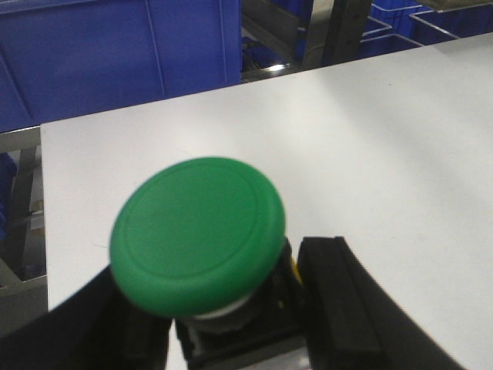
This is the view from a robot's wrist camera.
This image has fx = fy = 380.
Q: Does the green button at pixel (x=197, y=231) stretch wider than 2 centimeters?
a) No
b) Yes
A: b
